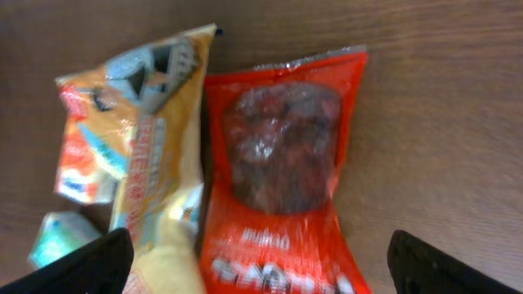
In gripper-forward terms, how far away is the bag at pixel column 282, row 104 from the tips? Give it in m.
Roughly 0.085 m.
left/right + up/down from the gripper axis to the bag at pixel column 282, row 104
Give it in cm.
You'd move 1.4 cm right and 2.7 cm up.
